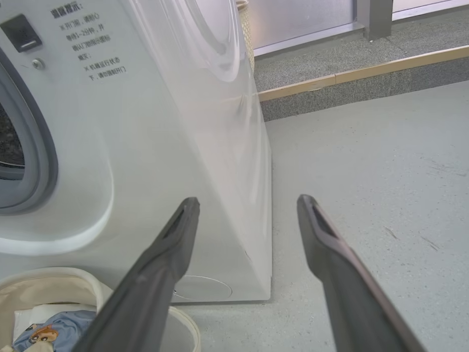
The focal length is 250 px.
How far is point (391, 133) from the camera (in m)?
0.708
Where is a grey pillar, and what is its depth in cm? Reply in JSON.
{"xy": [369, 2], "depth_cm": 87.1}
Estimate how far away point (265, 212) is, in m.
0.500
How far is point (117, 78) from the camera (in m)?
0.175
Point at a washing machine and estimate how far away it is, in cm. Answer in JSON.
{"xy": [94, 122], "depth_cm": 20.2}
